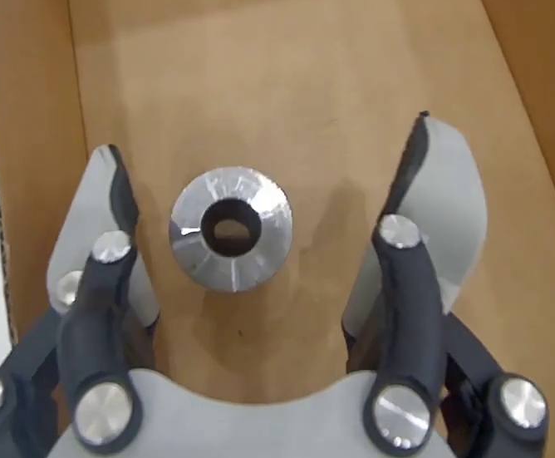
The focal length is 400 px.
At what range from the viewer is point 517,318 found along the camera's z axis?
0.571 ft

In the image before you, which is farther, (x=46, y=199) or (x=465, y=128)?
(x=465, y=128)

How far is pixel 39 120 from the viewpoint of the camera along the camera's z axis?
134 mm

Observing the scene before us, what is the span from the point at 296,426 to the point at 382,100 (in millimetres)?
147

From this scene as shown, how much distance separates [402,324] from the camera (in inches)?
2.94

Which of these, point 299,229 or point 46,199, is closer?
point 46,199

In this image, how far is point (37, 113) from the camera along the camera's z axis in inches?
5.25

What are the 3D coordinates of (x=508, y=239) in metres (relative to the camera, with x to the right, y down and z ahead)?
(0.099, 0.005, 0.175)

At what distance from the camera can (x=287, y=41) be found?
173 mm

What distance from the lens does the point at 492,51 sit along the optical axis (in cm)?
17.6

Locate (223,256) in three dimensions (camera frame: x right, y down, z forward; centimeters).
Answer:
(-1.7, 0.8, 12.2)

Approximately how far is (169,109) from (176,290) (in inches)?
3.06

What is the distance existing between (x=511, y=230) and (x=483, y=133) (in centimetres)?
4.4

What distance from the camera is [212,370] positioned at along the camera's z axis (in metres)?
0.170

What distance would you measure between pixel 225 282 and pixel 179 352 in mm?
63

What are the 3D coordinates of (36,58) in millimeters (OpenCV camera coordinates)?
(-92, -62, 136)

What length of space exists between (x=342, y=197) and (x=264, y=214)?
60 mm

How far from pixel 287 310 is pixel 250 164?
0.062m

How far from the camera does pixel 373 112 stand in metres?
0.173

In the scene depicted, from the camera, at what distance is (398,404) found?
0.063 meters
